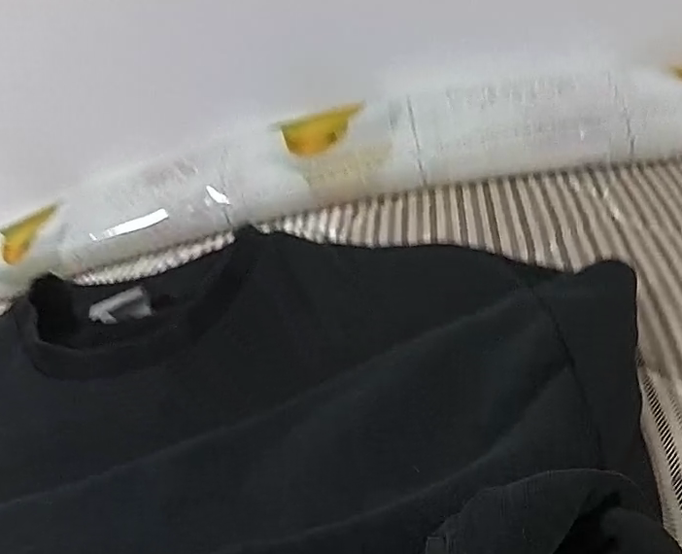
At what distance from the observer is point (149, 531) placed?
169 mm

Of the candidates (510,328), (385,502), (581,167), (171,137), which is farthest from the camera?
(171,137)

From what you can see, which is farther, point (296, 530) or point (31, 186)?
point (31, 186)

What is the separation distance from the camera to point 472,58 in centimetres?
36.4

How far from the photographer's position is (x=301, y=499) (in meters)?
0.160

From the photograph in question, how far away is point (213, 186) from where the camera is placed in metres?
0.378

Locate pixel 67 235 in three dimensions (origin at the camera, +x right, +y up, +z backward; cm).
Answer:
(-19.8, 3.8, -40.2)

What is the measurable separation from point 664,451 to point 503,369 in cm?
6.4

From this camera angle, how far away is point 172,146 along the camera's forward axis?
1.372 ft

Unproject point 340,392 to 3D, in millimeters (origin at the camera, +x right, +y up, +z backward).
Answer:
(0, -37, -192)

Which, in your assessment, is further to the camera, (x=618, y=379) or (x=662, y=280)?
(x=662, y=280)

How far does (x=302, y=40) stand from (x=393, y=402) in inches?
10.87

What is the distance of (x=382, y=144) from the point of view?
0.353 metres

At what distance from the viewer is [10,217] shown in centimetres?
45.9

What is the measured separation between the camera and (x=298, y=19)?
1.195 feet

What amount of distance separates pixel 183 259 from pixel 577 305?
0.257 metres

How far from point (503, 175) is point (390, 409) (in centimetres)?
21.0
